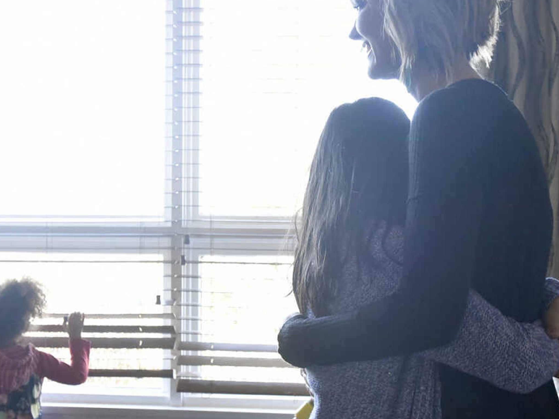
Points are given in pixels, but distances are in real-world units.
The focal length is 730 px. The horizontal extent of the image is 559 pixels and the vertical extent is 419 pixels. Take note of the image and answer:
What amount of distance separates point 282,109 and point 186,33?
40 centimetres

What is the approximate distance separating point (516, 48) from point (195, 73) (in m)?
0.99

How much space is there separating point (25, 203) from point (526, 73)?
164 centimetres

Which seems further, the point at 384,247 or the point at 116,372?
the point at 116,372

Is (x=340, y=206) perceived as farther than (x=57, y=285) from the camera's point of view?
No

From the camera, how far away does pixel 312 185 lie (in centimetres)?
104

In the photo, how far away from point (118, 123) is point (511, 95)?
1.23 metres

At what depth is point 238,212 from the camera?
2.41 metres

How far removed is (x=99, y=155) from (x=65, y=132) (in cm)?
14

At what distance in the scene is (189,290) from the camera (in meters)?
2.38

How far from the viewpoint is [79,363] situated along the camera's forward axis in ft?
7.25

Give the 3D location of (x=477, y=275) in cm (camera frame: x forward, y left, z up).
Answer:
(95, -25, -8)

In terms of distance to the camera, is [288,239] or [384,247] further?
[288,239]

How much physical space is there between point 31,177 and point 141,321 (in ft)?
2.01

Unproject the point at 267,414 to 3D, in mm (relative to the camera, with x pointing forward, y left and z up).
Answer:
(2329, 39, -650)

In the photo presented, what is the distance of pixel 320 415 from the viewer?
3.24 ft

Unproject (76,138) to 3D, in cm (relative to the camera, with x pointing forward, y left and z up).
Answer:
(241, 68, 24)

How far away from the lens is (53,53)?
7.92ft

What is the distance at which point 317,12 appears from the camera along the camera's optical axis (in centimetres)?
234

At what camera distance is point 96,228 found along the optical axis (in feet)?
7.94

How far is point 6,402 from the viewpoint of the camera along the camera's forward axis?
6.95 ft
